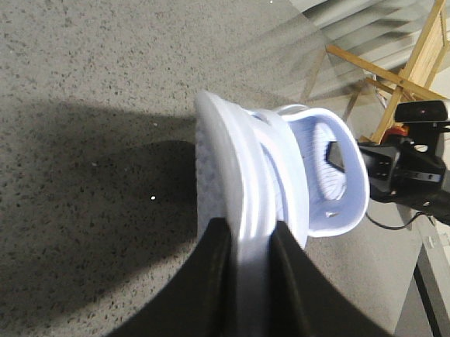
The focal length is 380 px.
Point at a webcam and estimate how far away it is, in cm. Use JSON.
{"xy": [430, 111], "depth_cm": 41.8}
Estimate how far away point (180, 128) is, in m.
0.310
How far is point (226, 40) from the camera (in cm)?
44.3
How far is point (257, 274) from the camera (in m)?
0.098
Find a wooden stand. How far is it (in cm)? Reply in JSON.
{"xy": [413, 56], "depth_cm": 82.3}
